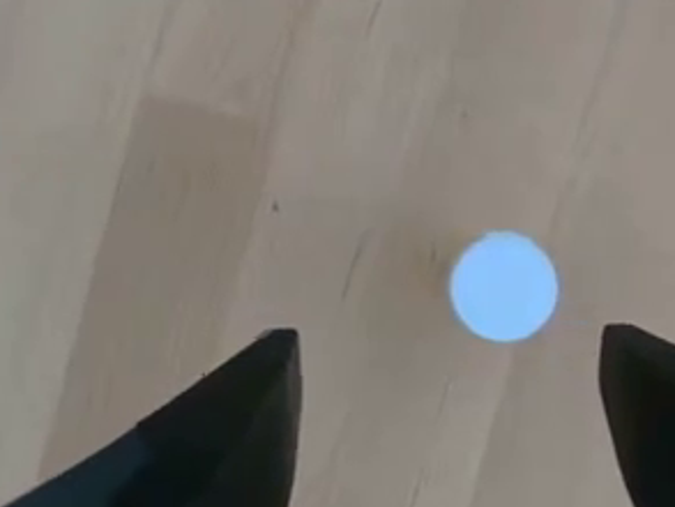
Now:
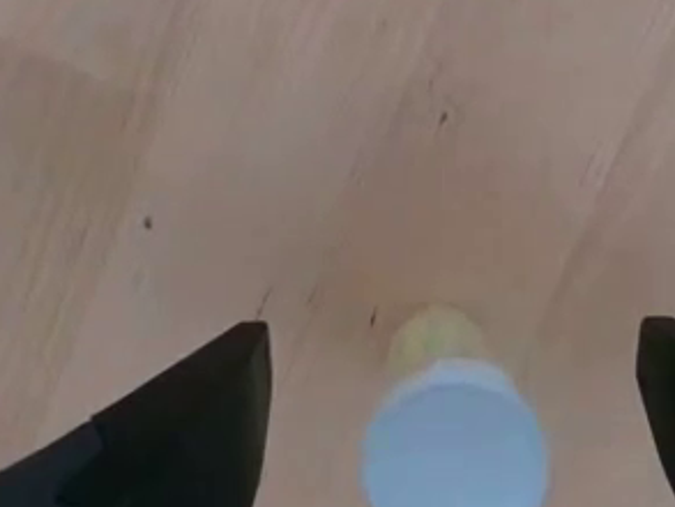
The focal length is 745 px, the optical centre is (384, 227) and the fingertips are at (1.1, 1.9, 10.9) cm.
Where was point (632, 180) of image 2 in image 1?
[587, 155]
